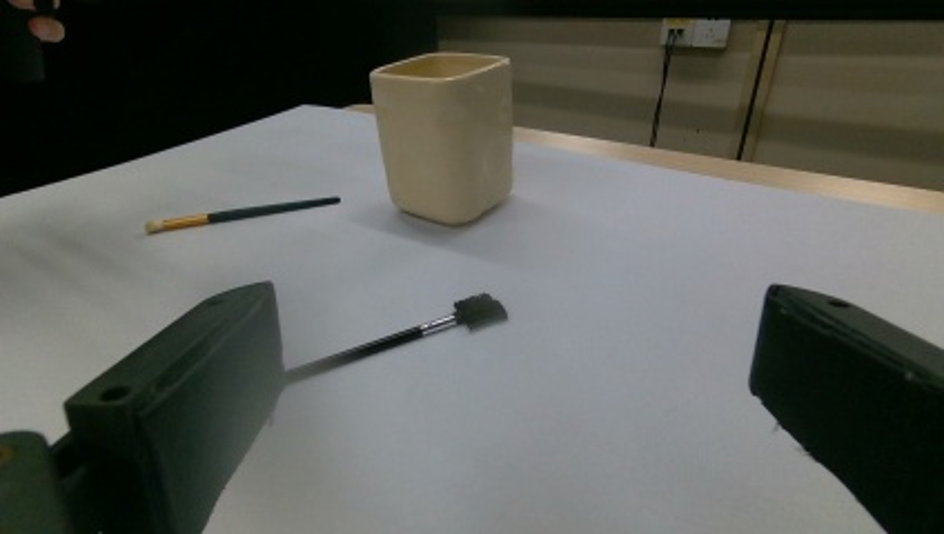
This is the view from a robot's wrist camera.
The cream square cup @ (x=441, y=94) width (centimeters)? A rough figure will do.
10 cm.
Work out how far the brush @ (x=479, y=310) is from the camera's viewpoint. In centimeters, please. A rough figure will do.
28 cm.
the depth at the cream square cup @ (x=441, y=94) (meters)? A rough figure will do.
0.31 m.
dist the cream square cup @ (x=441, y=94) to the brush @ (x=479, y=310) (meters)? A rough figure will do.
0.14 m.
